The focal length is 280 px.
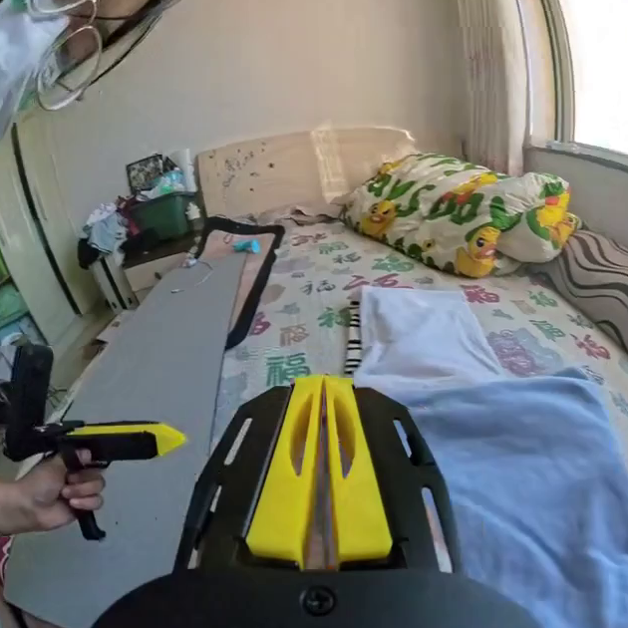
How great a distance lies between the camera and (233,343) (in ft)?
2.32

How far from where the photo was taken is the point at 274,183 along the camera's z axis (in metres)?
2.08

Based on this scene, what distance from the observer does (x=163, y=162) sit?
1933 mm

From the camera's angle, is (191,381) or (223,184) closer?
(191,381)

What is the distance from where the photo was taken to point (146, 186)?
1.99 metres

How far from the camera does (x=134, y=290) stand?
188.8cm

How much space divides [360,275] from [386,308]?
36.9 centimetres

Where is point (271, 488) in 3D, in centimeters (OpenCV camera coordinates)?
(-1.2, 4.5, 6.3)

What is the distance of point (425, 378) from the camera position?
1.514 feet

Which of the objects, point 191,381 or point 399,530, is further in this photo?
point 191,381

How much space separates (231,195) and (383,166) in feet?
3.83

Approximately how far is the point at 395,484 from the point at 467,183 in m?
1.29

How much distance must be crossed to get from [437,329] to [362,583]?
0.60 meters

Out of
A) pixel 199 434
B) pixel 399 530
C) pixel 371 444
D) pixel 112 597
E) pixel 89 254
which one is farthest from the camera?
pixel 89 254

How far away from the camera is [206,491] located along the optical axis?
0.202 feet

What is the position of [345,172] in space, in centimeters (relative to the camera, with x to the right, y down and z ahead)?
(22.6, -108.5, 205.3)

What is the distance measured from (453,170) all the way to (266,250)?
0.98 m

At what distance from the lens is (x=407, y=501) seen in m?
0.06

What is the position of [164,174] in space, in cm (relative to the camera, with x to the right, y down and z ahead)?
(-107.6, -107.6, 184.1)

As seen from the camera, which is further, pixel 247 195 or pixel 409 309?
pixel 247 195

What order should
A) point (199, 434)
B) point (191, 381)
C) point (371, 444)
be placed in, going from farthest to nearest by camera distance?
point (191, 381)
point (199, 434)
point (371, 444)

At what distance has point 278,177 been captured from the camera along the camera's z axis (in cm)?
206.1

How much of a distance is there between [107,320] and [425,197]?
2.75 metres
